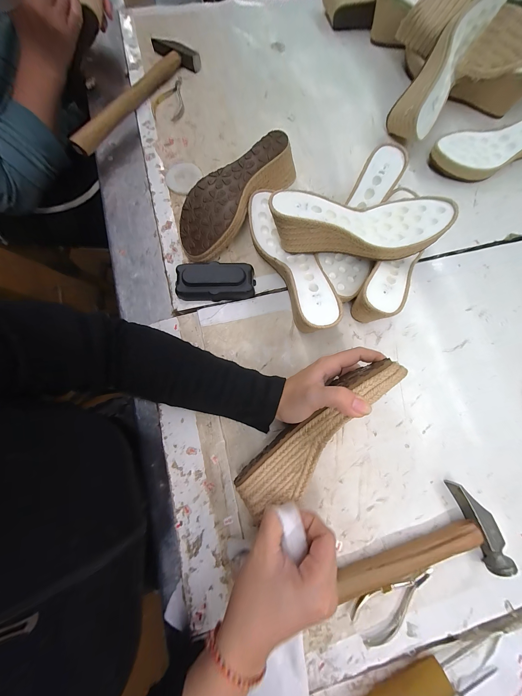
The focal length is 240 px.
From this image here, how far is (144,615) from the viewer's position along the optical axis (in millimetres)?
263

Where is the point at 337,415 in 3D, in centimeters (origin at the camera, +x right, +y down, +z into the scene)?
(7.2, 6.3, 22.9)

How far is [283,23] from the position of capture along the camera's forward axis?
479 millimetres

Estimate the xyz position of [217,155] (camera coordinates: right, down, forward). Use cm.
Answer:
(-7.2, -31.8, 40.4)

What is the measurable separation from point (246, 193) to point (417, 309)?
0.297 m

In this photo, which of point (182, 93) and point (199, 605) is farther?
point (182, 93)

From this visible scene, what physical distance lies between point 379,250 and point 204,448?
325 millimetres

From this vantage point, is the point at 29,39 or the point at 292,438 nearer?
the point at 292,438

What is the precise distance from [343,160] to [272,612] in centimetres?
57.4

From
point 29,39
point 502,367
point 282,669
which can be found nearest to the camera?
point 282,669

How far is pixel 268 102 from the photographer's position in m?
0.445

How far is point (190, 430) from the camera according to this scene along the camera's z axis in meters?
0.306

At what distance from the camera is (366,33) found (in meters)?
0.493

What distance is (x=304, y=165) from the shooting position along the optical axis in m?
0.420

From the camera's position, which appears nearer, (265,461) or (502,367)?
(265,461)

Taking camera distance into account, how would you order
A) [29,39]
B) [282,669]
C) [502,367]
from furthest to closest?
1. [29,39]
2. [502,367]
3. [282,669]

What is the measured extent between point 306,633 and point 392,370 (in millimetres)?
295

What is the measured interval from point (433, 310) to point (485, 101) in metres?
0.395

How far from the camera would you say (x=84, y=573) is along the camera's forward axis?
0.153 meters

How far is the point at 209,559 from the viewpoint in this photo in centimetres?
27.4

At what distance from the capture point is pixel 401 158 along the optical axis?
1.102 feet

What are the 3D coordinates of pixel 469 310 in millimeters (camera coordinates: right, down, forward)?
(307, -55, 361)

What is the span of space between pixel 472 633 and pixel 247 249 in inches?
20.96
